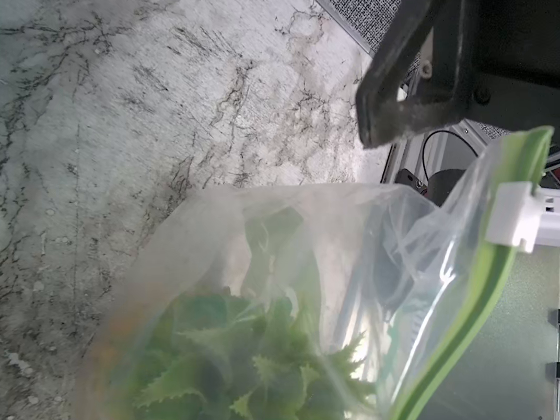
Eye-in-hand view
Depth estimate for the spot at 101,37, please.
A) 24 cm
B) 102 cm
C) 63 cm
D) 38 cm
-> D)
Along the camera's viewing axis, how much farther is the spot at 254,49 than the spot at 38,224?
A) 13 cm
B) 8 cm
-> A)
Farther one, the spot at 556,123 or the spot at 257,48?
A) the spot at 556,123
B) the spot at 257,48
-> B)
Distance of the spot at 494,20 relative to the spot at 101,37?
A) 88 cm
B) 56 cm
C) 36 cm
-> C)
